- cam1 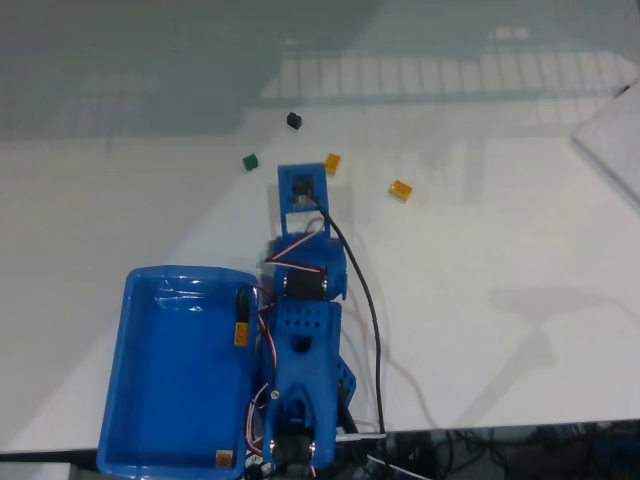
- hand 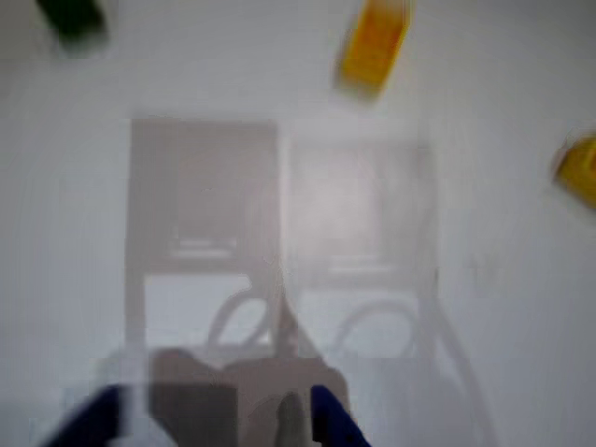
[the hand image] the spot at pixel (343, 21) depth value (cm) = 14.2
